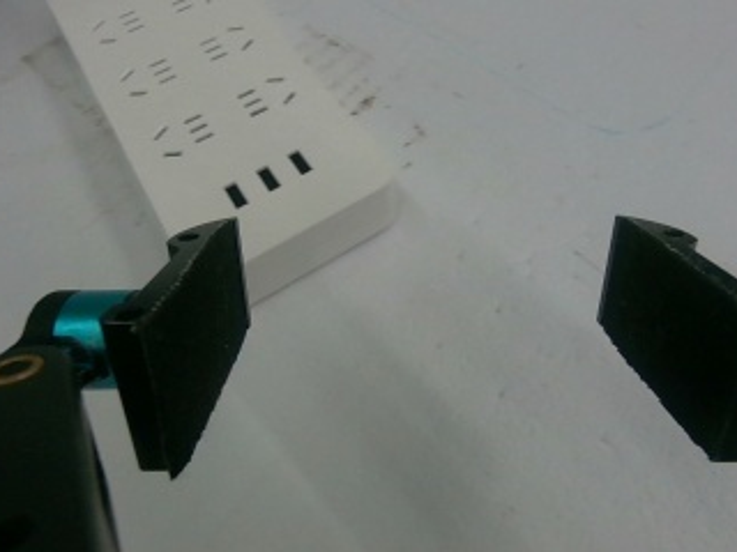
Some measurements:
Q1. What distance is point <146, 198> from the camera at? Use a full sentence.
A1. Point <146, 198> lies at roughly 231 mm from the camera.

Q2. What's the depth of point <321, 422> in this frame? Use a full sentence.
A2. Point <321, 422> appears at a camera distance of 183 mm.

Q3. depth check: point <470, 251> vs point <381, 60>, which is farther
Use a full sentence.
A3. Comparing point <381, 60> and point <470, 251>, the more distant object is point <381, 60>.

